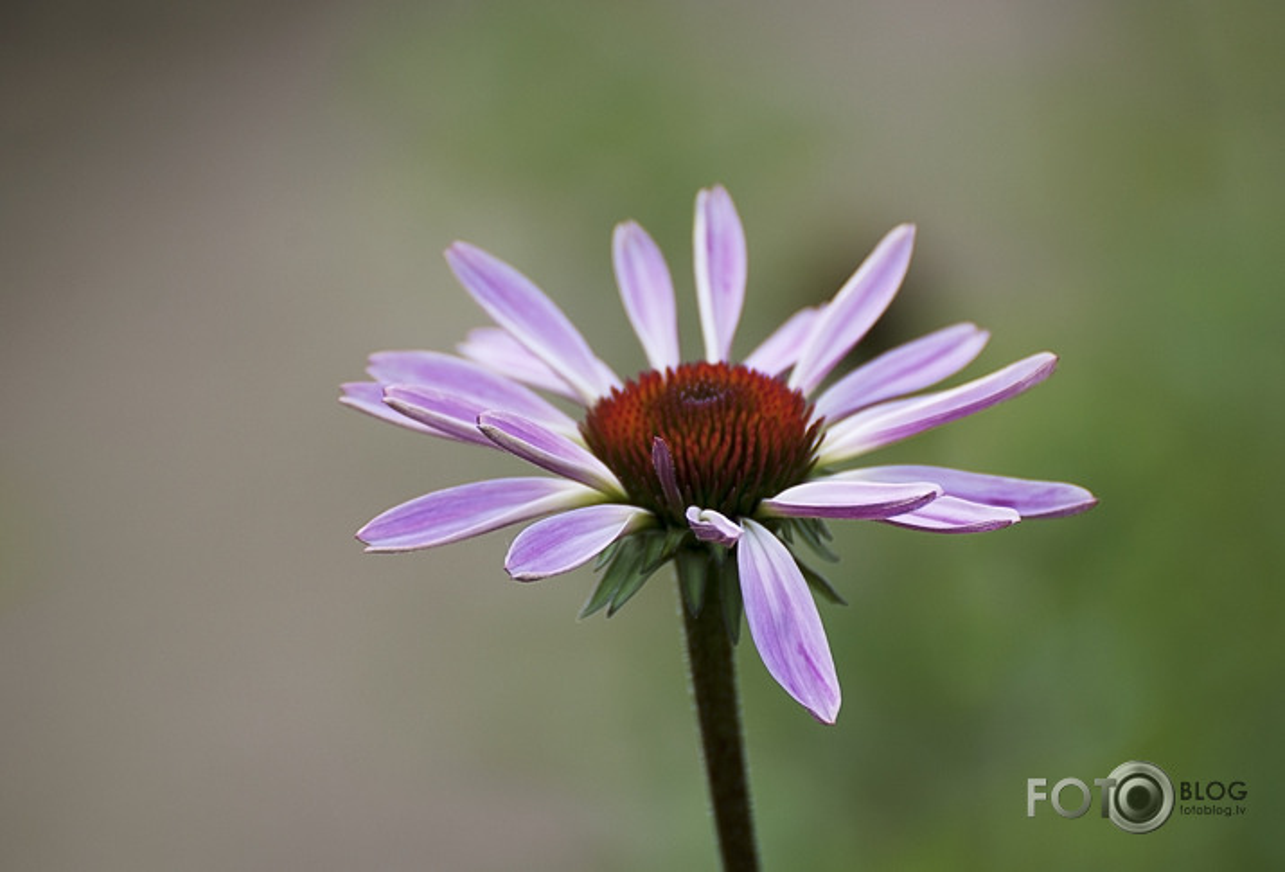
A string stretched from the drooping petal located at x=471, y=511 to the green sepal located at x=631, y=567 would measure 1.9 cm.
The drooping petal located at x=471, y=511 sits 24.3 cm from the camera.
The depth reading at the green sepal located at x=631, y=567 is 24.2 cm.
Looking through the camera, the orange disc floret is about 25.4 cm away.
